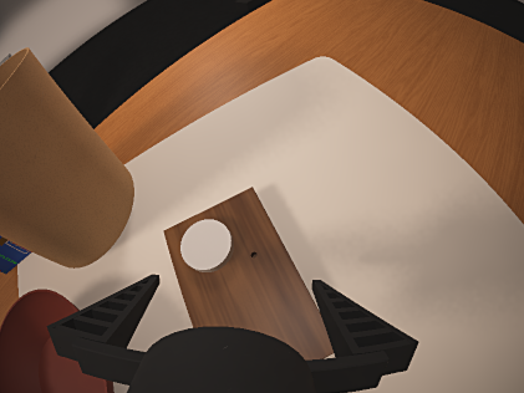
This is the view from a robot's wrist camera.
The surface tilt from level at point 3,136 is 90 deg.
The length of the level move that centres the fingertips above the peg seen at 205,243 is 43 mm.
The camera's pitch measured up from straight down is 31 deg.
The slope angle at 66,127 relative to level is 89 deg.
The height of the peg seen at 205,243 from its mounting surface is 7 mm.
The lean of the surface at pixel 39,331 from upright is 46 deg.
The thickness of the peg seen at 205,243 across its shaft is 38 mm.
